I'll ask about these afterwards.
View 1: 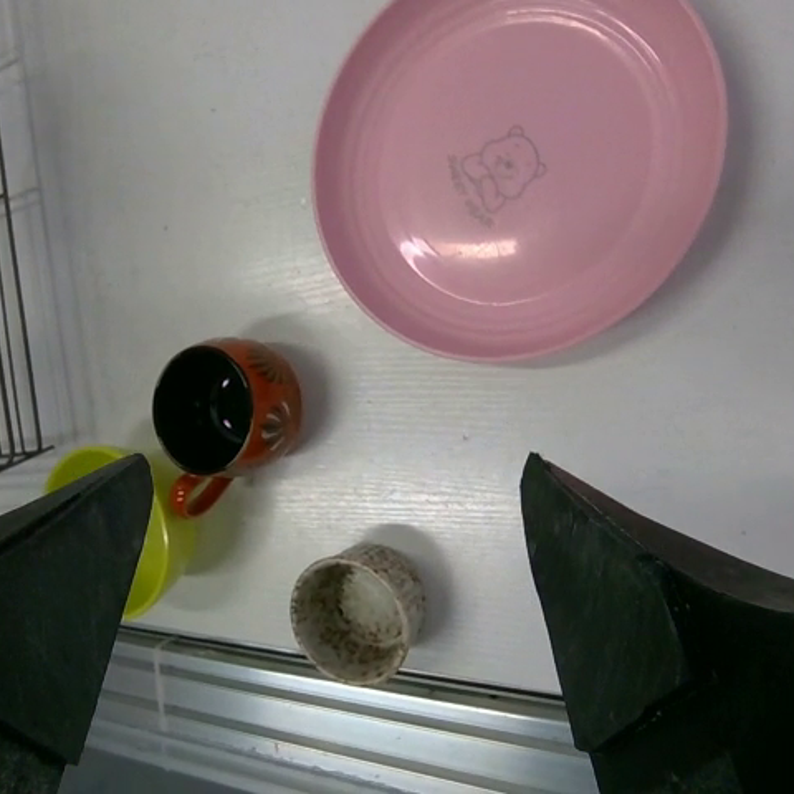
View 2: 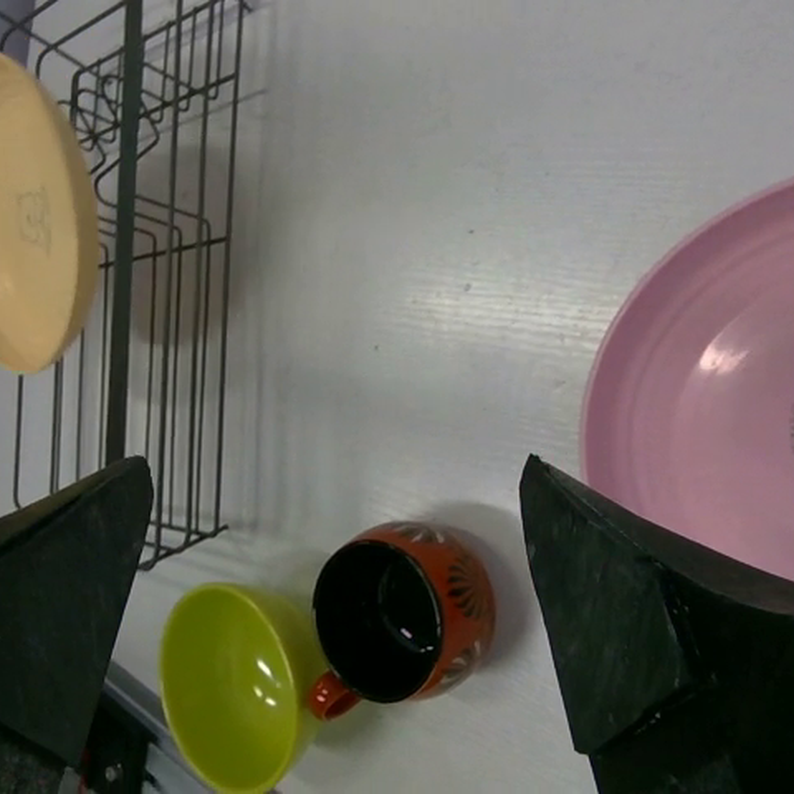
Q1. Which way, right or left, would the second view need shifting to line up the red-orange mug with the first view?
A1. left

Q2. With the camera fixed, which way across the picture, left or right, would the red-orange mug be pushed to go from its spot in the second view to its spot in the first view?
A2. left

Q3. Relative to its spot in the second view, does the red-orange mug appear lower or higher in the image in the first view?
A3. higher

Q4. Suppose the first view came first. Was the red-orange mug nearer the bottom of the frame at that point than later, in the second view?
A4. no

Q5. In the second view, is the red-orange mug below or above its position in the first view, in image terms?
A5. below

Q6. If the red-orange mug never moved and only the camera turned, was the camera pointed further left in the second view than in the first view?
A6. yes

